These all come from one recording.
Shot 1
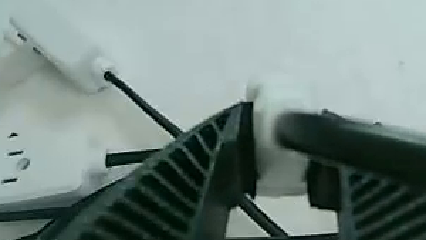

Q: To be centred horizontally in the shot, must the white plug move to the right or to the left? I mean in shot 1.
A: Right.
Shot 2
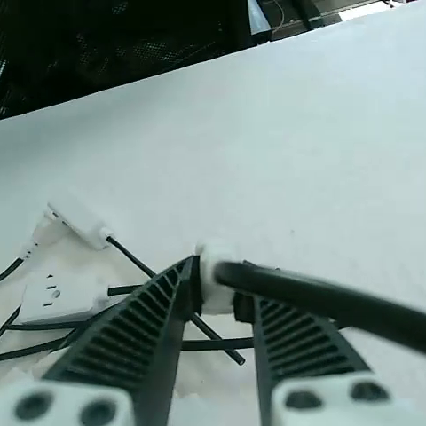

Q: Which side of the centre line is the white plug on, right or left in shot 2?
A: Left.
